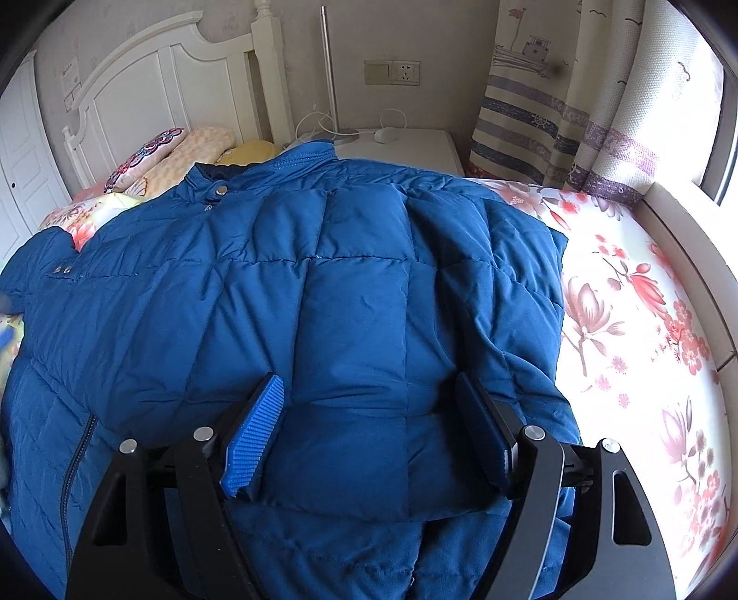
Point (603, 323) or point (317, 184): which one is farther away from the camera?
Point (317, 184) is the farther one.
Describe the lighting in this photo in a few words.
bright daylight from the right
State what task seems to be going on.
folding a jacket on a bed
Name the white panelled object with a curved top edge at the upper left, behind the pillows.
a bed headboard
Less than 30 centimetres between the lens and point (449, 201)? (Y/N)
Y
